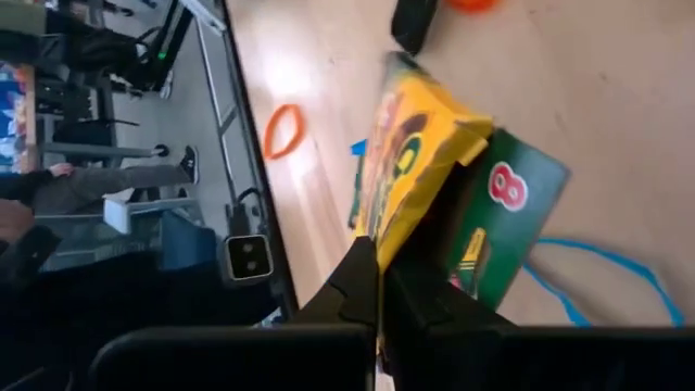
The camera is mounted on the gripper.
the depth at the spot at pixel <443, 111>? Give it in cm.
8.4 cm

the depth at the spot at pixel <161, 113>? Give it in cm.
353.6 cm

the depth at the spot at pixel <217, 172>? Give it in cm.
253.3 cm

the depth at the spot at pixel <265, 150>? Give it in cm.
38.7 cm

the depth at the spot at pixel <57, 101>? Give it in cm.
312.5 cm

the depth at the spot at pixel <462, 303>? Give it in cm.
6.7 cm

